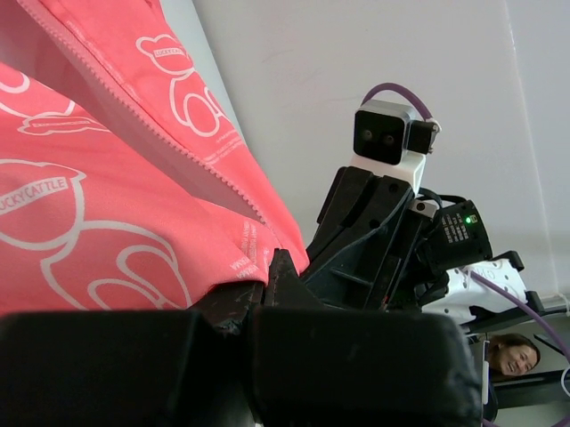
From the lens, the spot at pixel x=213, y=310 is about 8.2cm away.
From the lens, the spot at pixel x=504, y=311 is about 47.3cm away.
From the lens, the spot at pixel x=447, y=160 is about 72.1cm away.
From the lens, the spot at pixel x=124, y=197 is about 10.5cm away.
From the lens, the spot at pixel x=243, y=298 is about 9.0cm away.
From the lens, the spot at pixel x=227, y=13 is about 71.9cm away.
